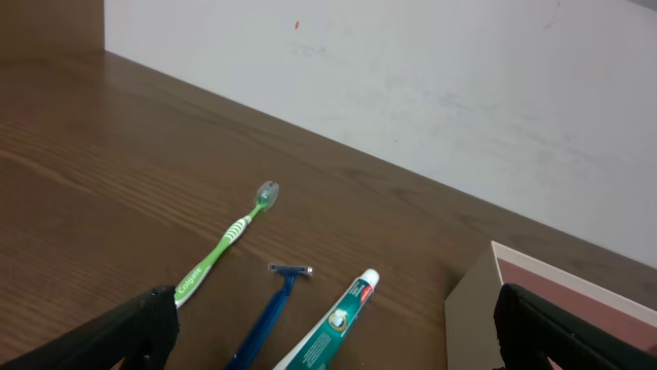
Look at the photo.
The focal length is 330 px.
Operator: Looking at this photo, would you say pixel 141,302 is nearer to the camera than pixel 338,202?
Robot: yes
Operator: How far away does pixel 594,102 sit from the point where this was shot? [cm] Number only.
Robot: 50.4
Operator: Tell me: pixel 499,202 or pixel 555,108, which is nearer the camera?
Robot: pixel 555,108
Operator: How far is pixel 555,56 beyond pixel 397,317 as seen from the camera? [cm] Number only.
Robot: 16.3
